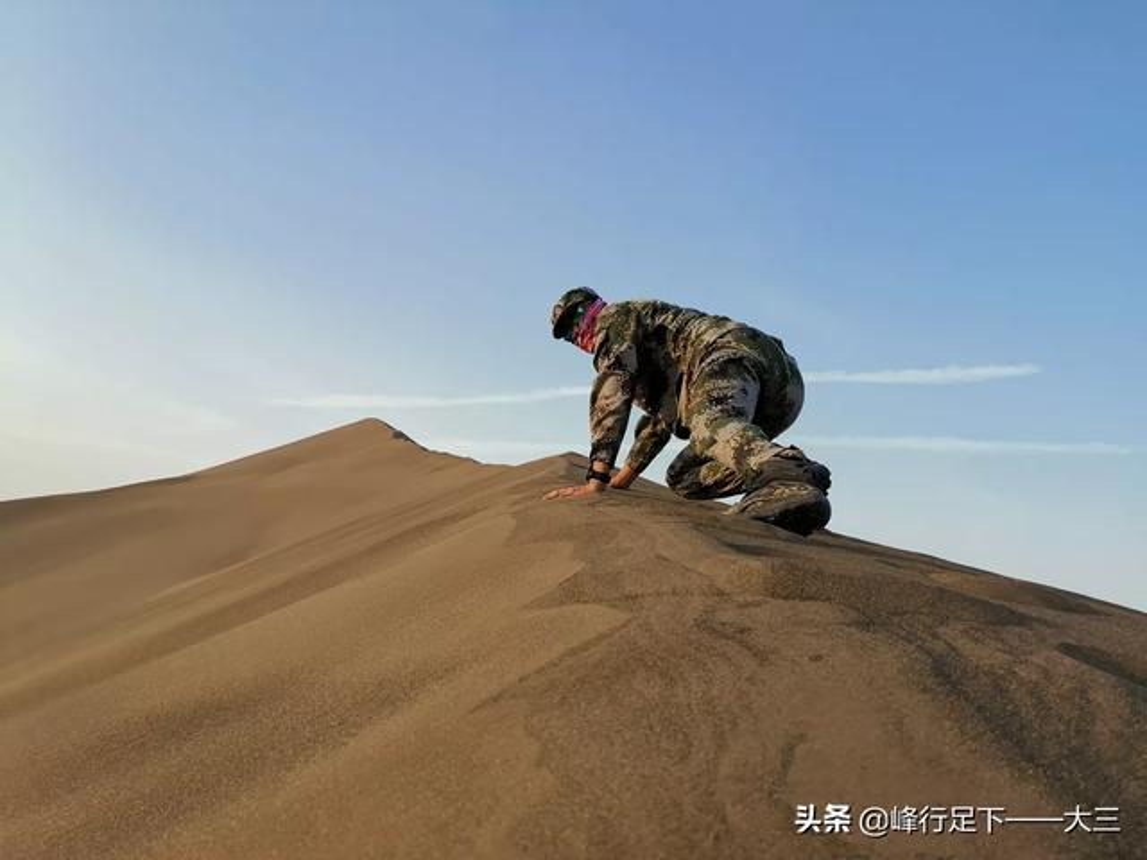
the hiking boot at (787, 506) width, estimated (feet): 0.4
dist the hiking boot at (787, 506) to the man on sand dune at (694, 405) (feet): 1.9
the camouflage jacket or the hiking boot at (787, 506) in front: hiking boot
